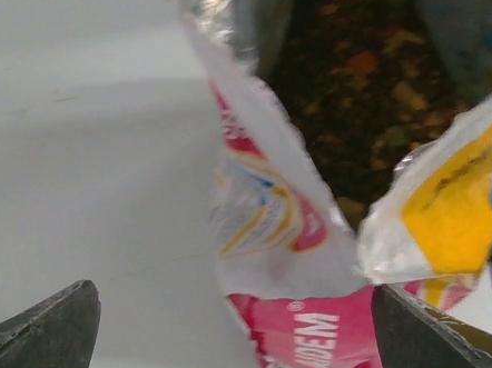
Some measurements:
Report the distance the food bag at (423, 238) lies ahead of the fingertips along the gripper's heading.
0.017 m
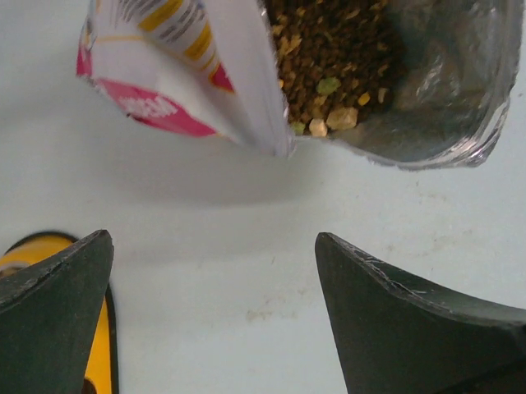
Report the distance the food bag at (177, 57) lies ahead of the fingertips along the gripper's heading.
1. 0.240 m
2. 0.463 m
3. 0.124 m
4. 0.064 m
3
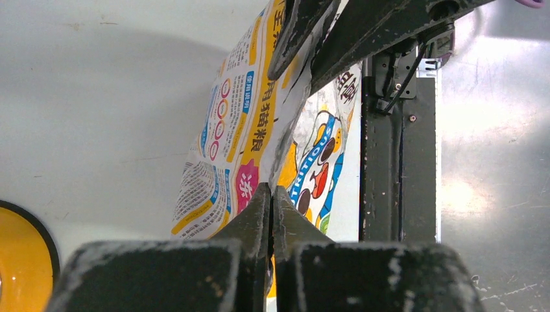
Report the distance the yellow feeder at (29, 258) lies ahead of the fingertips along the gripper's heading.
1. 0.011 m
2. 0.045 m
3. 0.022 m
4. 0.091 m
2
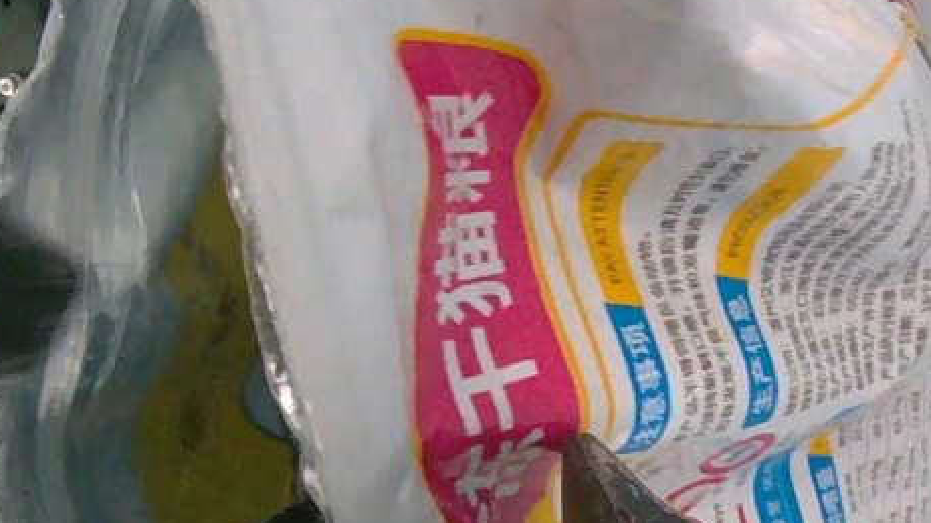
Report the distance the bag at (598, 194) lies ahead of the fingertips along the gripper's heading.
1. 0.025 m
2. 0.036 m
2
